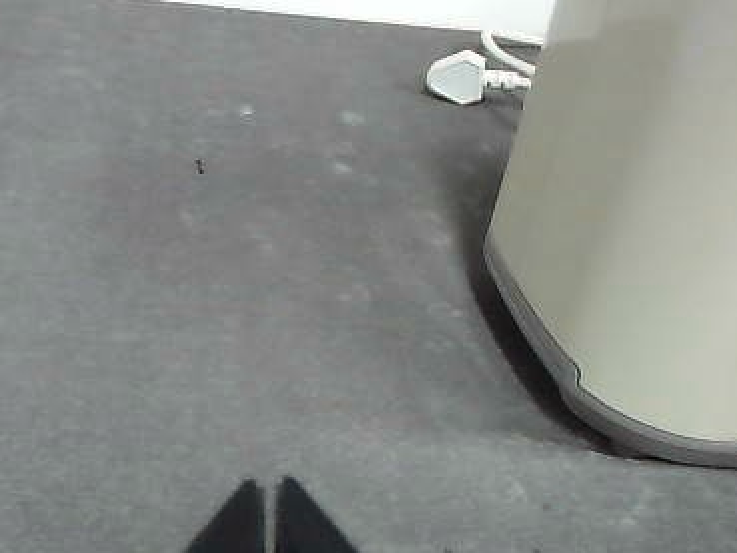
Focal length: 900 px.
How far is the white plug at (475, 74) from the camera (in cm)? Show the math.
Physical size ~ 3.2 cm
Opposite edges: (469, 51), (483, 99)
Apparent size = sqrt((483 - 469)**2 + (99 - 51)**2) = 50 px
Distance = focal length * physical size / apparent size = 900 * 3.2 / 50 = 57.6 cm
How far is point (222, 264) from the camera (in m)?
0.40
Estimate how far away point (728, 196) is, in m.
0.26
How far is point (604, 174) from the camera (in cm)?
29.6
